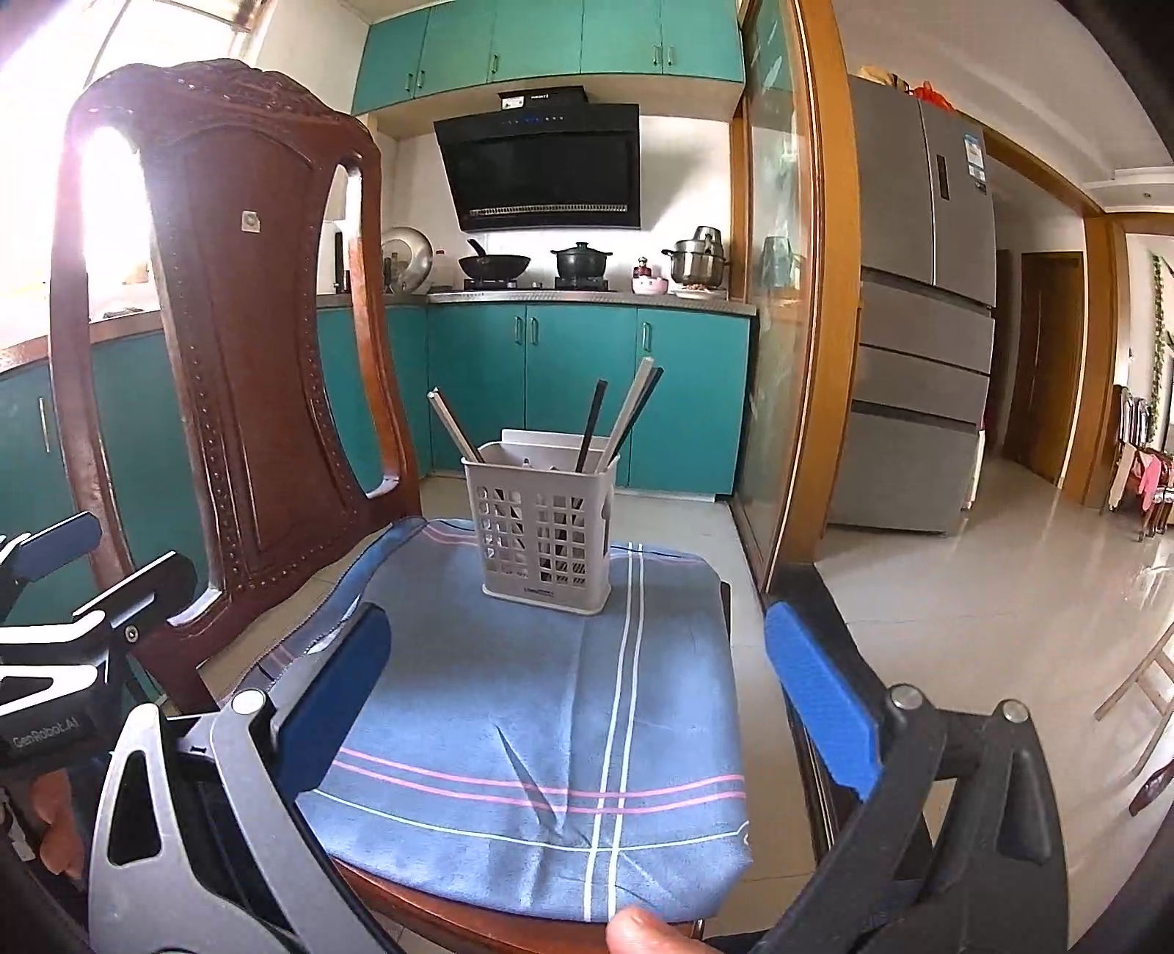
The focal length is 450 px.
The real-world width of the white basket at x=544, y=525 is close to 134 millimetres.
